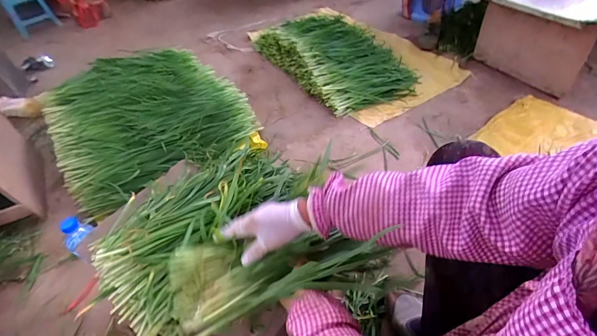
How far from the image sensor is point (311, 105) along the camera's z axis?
1219mm

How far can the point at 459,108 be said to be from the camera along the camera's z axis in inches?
46.91

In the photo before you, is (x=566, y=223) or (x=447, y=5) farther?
(x=447, y=5)

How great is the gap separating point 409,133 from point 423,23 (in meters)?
1.010

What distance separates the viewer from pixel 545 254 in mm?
310

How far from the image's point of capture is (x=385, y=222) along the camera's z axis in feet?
1.315

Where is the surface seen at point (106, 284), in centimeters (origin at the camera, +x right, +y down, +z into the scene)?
(-29.3, 17.7, 47.8)

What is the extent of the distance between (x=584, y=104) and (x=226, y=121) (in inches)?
52.13

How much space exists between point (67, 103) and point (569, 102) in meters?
1.809

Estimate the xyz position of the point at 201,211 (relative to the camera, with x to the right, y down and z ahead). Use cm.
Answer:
(-17.1, 7.7, 55.4)

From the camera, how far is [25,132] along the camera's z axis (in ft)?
4.140

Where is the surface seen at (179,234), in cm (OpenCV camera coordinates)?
(-19.5, 10.9, 51.6)

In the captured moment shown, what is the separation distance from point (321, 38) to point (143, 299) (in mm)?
1179

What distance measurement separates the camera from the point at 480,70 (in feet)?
4.488

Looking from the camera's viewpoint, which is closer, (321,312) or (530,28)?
(321,312)

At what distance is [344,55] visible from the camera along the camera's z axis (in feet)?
4.285

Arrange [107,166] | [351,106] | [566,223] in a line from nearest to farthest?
[566,223] < [107,166] < [351,106]

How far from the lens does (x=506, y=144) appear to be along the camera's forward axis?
1044 millimetres

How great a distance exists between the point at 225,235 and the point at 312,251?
0.145 meters

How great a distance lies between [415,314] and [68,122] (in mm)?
1115

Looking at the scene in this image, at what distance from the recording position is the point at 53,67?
1547 millimetres

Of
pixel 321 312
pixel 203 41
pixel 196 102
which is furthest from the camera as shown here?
pixel 203 41

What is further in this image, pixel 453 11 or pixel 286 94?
pixel 453 11
